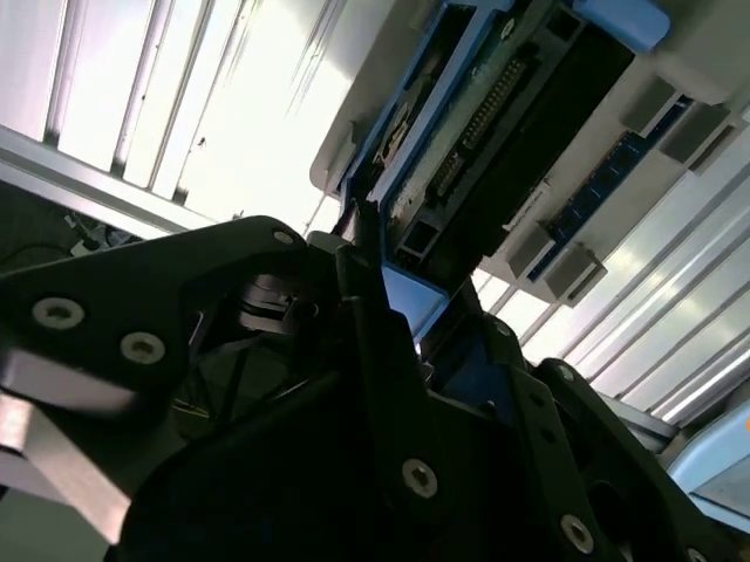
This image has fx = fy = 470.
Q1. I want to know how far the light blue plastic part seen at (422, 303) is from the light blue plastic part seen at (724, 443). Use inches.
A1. 16.9 inches

